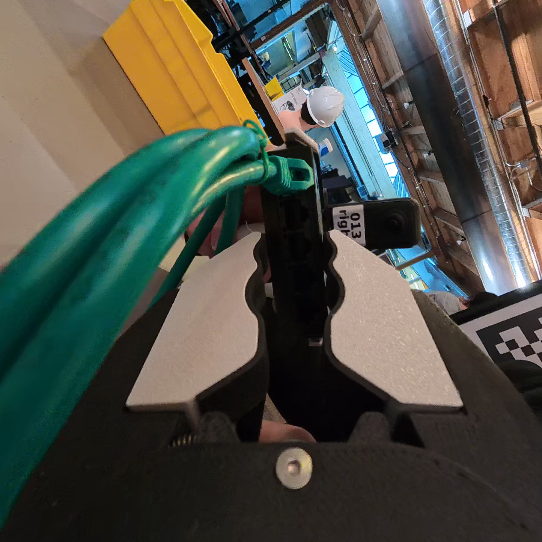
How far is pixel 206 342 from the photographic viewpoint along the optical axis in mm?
78

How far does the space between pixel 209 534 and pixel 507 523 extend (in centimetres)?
4.2

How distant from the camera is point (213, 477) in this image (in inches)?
1.98

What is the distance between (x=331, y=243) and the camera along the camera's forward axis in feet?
0.370

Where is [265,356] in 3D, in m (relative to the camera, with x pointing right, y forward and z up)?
(-0.001, 0.076, -0.021)

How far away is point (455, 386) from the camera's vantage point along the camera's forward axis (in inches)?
2.49

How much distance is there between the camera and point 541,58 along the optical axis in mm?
2827

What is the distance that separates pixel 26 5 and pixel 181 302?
1.194ft

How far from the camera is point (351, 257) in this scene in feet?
0.345

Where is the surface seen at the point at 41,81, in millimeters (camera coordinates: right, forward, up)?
(-183, 253, 153)

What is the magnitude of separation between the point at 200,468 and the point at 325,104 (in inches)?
73.29

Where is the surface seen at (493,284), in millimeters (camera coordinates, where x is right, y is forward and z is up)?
(3338, 4268, -198)

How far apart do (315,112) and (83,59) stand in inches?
60.73

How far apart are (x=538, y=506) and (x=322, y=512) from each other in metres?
0.035

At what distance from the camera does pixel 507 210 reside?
11.490ft

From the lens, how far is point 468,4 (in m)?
3.106

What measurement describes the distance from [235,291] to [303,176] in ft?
0.195

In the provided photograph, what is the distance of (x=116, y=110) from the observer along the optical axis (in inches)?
13.30
